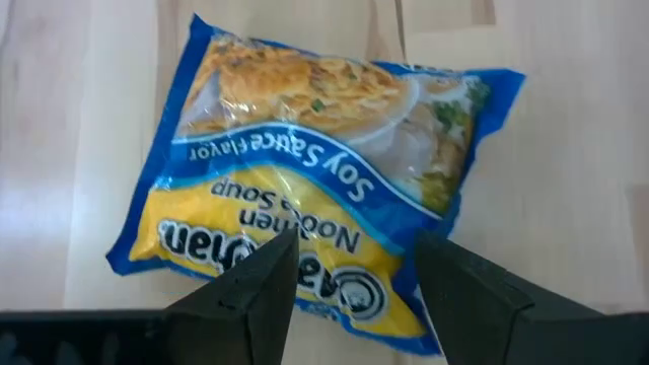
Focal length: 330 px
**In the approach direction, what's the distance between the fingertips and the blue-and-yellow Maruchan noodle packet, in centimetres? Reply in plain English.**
Roughly 2.1 cm.

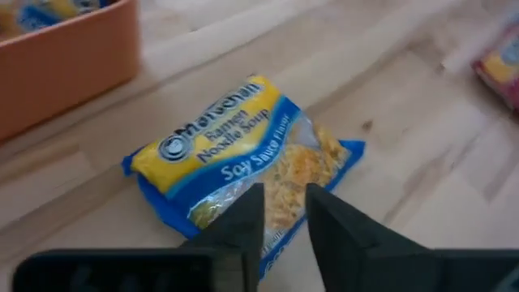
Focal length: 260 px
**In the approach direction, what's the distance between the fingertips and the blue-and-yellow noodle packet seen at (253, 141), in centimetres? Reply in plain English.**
Roughly 8.2 cm.

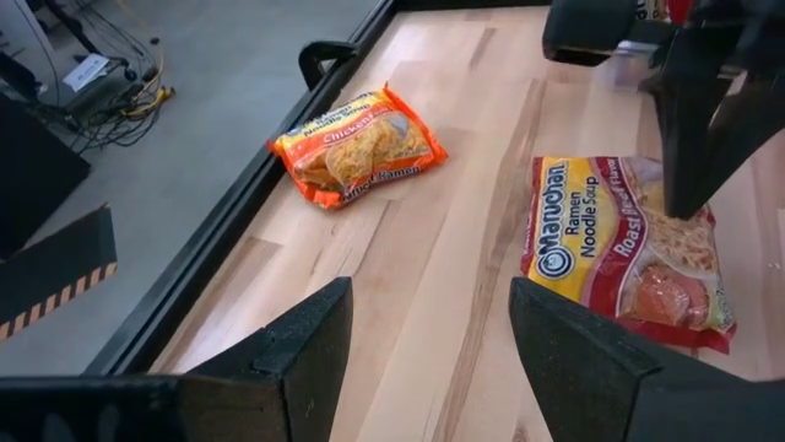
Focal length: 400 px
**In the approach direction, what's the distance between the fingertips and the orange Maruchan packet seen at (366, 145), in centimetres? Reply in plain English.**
Roughly 25.5 cm.

